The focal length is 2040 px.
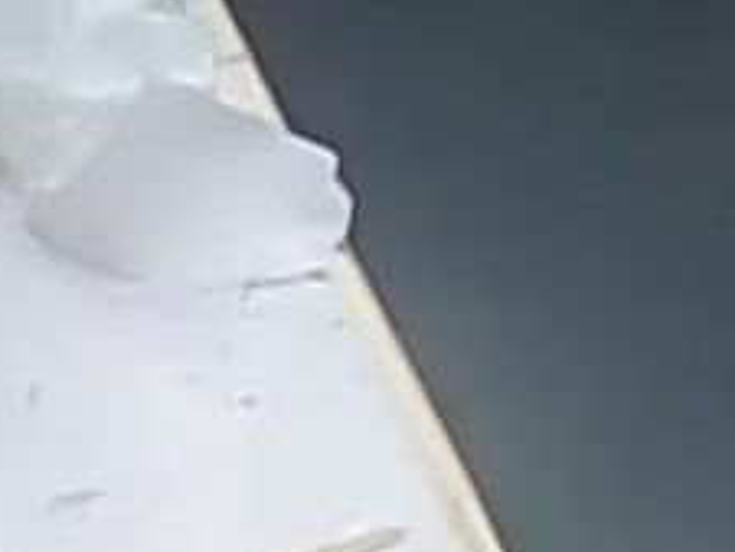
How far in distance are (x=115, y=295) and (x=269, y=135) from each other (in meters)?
0.072

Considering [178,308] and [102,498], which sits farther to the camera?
[178,308]

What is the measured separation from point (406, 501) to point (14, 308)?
0.462ft

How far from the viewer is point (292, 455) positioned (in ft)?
1.705

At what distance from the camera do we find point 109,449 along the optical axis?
520mm

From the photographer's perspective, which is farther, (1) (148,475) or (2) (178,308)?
(2) (178,308)

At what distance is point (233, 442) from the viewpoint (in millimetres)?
526

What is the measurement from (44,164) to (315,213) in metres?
0.084

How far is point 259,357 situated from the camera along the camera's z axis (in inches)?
21.64

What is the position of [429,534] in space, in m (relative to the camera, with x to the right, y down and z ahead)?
(0.014, 0.061, 0.483)

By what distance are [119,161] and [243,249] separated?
4.9 cm

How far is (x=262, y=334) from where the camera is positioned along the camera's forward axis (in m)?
0.560

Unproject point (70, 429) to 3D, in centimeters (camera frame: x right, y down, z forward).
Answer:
(-7.7, 4.0, 52.2)

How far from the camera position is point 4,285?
1.948 ft

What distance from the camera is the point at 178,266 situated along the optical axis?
592mm

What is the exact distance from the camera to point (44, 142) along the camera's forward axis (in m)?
0.612

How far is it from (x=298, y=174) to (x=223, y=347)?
78 millimetres

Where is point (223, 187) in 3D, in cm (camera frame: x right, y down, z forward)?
(-4.2, -2.6, 60.0)

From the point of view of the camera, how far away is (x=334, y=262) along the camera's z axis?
0.584 metres

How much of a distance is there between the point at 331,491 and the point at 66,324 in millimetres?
100
